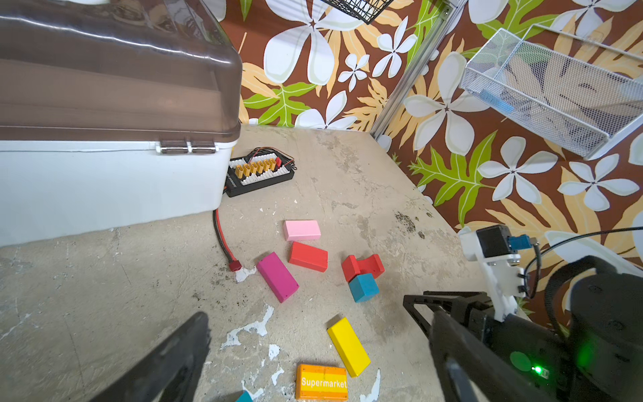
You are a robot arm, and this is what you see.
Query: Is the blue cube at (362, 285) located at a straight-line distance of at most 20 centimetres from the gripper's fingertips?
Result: nope
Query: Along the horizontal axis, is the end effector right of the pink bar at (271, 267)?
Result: yep
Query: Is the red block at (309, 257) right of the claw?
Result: nope
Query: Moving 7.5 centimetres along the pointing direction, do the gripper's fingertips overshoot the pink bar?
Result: nope
